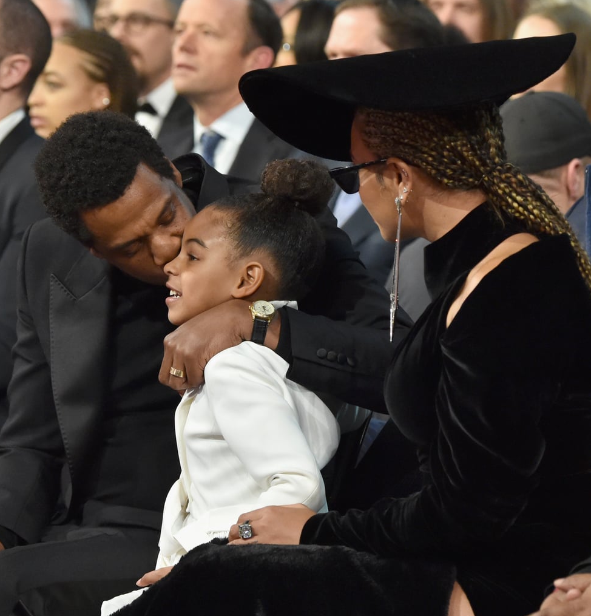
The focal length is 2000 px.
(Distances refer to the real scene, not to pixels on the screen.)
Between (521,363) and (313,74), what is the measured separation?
2.54 feet

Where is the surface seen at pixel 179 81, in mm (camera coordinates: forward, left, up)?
(10196, 591, 1151)

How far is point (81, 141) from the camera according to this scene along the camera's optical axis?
4.69m

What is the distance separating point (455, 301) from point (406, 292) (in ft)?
10.9

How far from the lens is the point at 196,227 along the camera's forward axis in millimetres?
4566

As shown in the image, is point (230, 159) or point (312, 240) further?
point (230, 159)

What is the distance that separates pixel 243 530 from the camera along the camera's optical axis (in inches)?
144

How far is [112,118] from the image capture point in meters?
4.92

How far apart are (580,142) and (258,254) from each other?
9.93 feet

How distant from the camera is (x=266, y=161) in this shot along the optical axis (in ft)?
29.2

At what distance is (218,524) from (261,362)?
354 millimetres

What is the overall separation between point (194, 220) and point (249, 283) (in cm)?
26

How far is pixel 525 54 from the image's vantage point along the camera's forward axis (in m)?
3.61

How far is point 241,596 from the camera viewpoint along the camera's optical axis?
11.1 ft

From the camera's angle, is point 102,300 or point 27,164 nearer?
point 102,300

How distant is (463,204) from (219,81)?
640 cm

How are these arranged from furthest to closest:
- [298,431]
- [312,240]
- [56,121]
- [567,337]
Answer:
[56,121] > [312,240] > [298,431] > [567,337]

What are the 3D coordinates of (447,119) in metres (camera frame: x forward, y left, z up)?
(3.63, -0.27, 0.34)

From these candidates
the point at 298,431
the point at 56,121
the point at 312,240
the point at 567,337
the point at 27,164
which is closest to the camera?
the point at 567,337

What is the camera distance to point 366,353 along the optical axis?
14.4 feet

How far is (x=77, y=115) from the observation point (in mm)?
4883

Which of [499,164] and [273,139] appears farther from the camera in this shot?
[273,139]

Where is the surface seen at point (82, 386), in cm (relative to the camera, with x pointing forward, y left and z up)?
(502, 53, -20)
